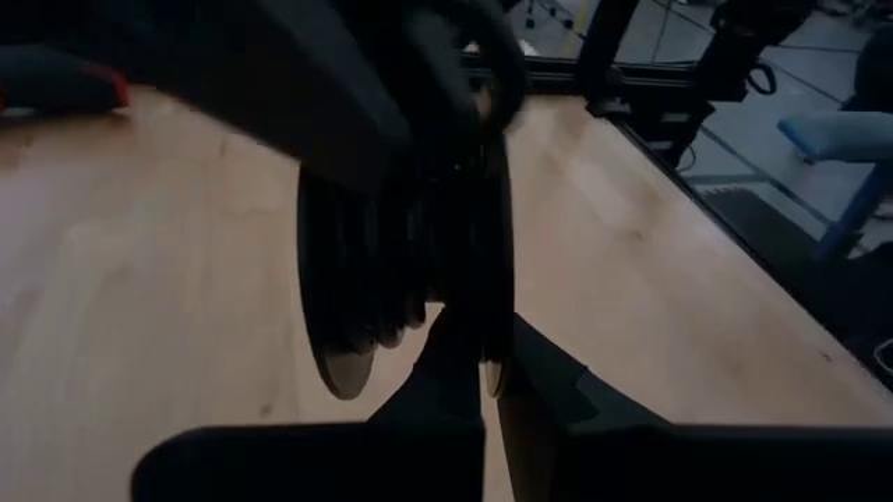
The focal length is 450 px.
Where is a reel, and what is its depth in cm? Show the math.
Pixel: (405, 248)
Edges: (300, 276), (512, 265)
Size in pixels = √((512 - 300)² + (276 - 265)²) = 212 px
Real size ≈ 4.3 cm
Distance = focal length × real size / size in pixels = 450 × 4.3 / 212 = 9.1 cm
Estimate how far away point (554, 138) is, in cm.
47.8
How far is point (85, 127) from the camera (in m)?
0.35
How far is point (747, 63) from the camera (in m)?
0.62
